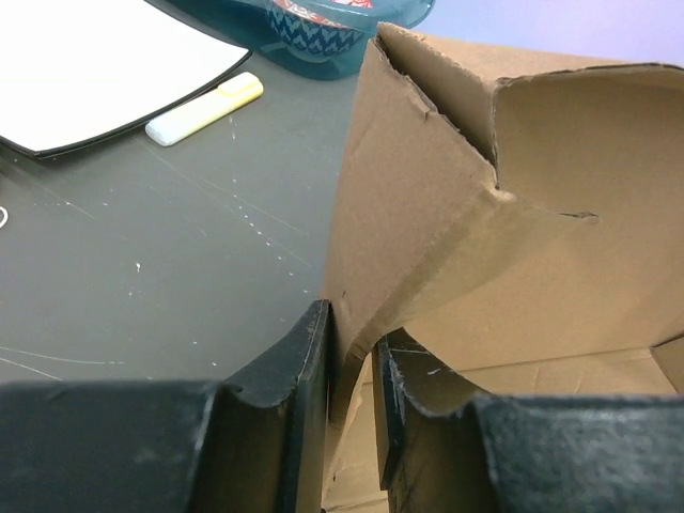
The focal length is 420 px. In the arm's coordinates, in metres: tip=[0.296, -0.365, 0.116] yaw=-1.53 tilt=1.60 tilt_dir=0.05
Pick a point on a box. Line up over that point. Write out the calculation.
Box: pixel (440, 230)
Going straight down, the gripper lands at: (350, 310)
Error right in the image ≈ -0.001 m
Error up in the image ≈ -0.029 m (measured parallel to the ground, though from here the point appears above the landing spot)
Image right, in the arm's axes = (cos(yaw), sin(yaw)) = (cos(-1.53), sin(-1.53)) = (0.041, -0.999)
Image up, in the arm's axes = (-sin(yaw), cos(yaw)) = (0.999, 0.041)
Move = error right * image right + error up * image up = -0.001 * (0.041, -0.999) + (-0.029) * (0.999, 0.041) = (-0.029, 0.000) m
New position = tip + move = (0.296, -0.365) + (-0.029, 0.000) = (0.267, -0.365) m
Length of the move = sqrt((-0.029)^2 + 0.000^2) = 0.029 m
Lined up already (within 0.02 m)? 0.029 >= 0.02, so no
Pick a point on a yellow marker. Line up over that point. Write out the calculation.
Yellow marker: pixel (190, 117)
Going straight down, the gripper lands at: (350, 310)
Error right in the image ≈ -0.109 m
Error up in the image ≈ 0.213 m
Image right, in the arm's axes = (cos(yaw), sin(yaw)) = (cos(-1.53), sin(-1.53)) = (0.041, -0.999)
Image up, in the arm's axes = (-sin(yaw), cos(yaw)) = (0.999, 0.041)
Move = error right * image right + error up * image up = -0.109 * (0.041, -0.999) + 0.213 * (0.999, 0.041) = (0.208, 0.118) m
New position = tip + move = (0.296, -0.365) + (0.208, 0.118) = (0.504, -0.247) m
Length of the move = sqrt(0.208^2 + 0.118^2) = 0.239 m
Lined up already (within 0.02 m)? 0.239 >= 0.02, so no
